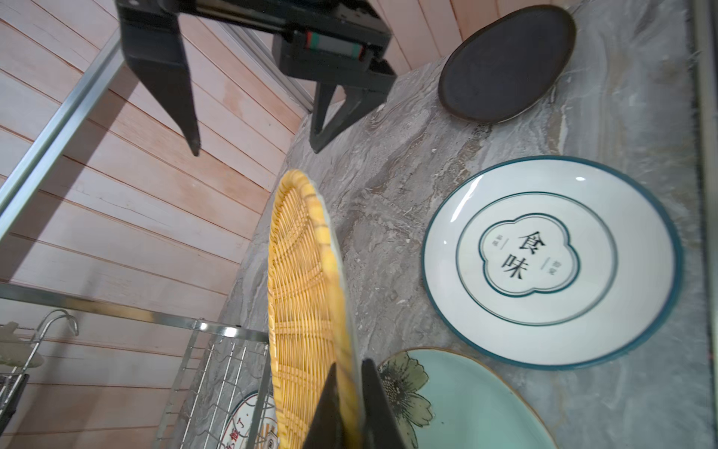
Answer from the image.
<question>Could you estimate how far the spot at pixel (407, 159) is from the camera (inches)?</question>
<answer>16.1 inches</answer>
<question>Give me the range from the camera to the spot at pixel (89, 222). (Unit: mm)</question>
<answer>462 millimeters</answer>
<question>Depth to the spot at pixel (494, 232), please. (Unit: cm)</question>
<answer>28.3 centimeters</answer>
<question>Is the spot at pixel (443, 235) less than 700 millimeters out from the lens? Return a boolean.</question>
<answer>true</answer>
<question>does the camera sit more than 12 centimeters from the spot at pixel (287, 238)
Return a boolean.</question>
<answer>true</answer>
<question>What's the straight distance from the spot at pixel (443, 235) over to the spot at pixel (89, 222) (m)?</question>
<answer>0.615 meters</answer>
